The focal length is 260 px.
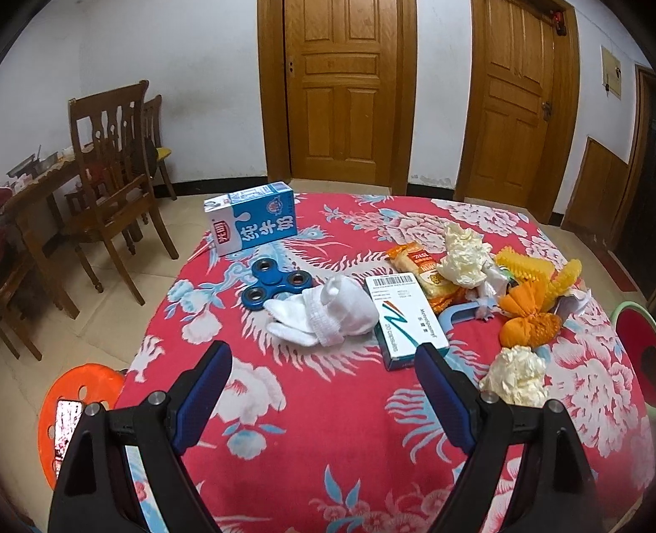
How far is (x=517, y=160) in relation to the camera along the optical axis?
5.132 ft

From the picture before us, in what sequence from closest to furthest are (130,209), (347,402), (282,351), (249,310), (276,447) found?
(276,447) < (347,402) < (282,351) < (249,310) < (130,209)

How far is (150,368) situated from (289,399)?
0.424ft

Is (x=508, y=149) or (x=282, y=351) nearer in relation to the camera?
(x=282, y=351)

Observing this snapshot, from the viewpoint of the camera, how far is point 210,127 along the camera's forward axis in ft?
5.088

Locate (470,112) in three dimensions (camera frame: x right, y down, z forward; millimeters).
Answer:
(920, -999, 1267)

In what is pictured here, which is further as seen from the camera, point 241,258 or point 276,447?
point 241,258

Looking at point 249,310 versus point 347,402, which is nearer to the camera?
point 347,402

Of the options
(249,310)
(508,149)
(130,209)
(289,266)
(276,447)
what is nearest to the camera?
(276,447)

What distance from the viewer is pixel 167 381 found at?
0.169m

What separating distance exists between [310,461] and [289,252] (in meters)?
0.226

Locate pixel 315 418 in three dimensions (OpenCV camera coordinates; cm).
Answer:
(-0.9, 10.4, 15.5)

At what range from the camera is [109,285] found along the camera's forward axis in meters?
1.071

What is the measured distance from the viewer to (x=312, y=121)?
171.4cm

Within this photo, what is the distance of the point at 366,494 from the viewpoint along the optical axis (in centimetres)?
11.1

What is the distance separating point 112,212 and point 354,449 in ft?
3.797

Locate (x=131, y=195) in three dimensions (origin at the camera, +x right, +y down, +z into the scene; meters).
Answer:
(-0.894, -0.332, 0.897)

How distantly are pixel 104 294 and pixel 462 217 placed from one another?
159.1cm

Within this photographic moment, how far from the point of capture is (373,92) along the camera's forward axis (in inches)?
58.15

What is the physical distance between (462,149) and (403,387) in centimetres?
176.0

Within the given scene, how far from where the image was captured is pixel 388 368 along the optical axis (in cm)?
18.0

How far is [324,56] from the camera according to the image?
1373 mm
